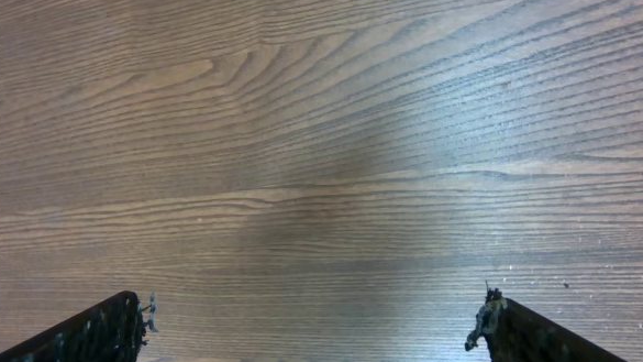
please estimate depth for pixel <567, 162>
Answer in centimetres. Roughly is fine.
27 cm.
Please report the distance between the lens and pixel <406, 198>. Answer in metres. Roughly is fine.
I'd estimate 0.30 m.
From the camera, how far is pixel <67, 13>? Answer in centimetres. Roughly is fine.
Roughly 36 cm.
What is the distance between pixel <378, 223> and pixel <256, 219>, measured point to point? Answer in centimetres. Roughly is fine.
Somewhere around 11 cm.
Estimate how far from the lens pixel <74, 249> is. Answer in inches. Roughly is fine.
Estimated at 15 in.
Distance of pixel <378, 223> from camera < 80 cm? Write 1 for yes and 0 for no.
1
